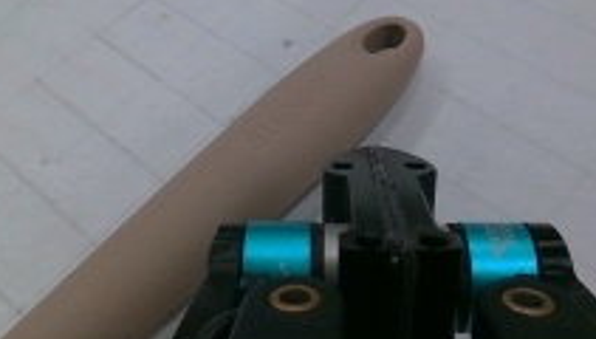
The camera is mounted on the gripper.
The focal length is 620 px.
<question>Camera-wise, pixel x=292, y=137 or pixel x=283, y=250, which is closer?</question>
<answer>pixel x=283, y=250</answer>
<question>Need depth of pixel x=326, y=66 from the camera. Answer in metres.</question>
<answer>0.130</answer>
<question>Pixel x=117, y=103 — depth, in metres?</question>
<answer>0.150</answer>
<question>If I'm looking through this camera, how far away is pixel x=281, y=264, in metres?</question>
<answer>0.073</answer>
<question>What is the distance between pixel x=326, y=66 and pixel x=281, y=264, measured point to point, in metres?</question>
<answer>0.066</answer>
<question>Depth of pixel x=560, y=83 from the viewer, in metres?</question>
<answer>0.144</answer>
